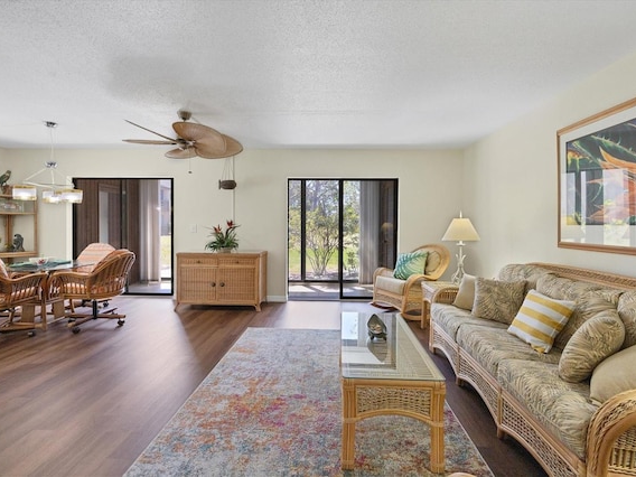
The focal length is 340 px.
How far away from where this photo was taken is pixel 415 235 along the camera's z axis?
556 centimetres

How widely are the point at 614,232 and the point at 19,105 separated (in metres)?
5.63

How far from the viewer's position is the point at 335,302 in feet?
18.0

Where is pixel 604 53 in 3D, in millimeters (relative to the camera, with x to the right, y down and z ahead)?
(2046, -1324, 2386)

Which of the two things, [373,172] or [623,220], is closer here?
[623,220]

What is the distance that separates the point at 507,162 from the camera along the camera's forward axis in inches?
160

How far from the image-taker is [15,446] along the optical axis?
1.97 metres

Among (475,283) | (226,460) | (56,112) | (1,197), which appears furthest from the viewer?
(1,197)

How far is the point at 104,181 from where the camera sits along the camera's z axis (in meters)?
6.14

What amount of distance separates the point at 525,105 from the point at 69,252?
6900 millimetres

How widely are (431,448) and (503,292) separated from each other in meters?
1.64

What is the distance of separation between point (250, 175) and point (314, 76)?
301 centimetres

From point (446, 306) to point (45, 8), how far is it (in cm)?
368

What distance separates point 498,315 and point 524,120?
227 cm

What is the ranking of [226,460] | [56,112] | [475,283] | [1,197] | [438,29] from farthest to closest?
1. [1,197]
2. [56,112]
3. [475,283]
4. [438,29]
5. [226,460]

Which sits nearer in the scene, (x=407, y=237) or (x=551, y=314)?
(x=551, y=314)

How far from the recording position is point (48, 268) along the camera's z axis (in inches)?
157

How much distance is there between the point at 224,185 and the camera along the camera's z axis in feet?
18.0

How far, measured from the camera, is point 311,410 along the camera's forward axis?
2.29 m

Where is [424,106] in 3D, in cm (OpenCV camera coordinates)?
(111, -137, 352)

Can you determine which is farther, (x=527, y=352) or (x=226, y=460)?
(x=527, y=352)

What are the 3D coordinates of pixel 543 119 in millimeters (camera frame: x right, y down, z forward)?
(2252, -1189, 3349)

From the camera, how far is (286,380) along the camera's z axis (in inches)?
108
